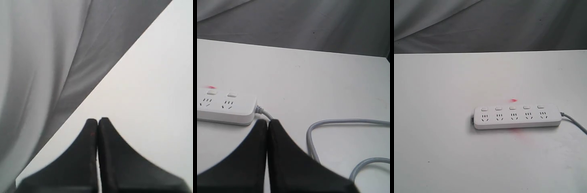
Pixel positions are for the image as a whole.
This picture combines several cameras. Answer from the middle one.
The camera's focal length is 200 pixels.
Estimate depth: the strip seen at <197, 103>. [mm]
380 millimeters.

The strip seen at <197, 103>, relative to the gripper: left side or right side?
Left.

